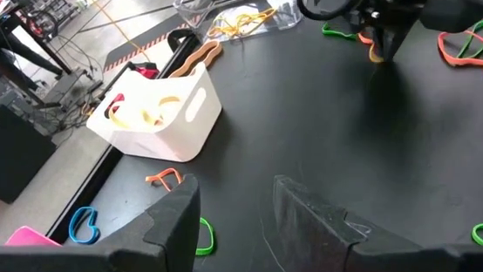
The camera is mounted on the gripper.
Judging by the picture, is the gripper right of the pink basket at (26,236) or left of it? Right
Which sideways move, left or right, gets the gripper away from the white basket at (171,142)? Right
To put the pink basket at (26,236) at the white basket at (171,142), which way in the frame must it move? Answer with up or down. Up
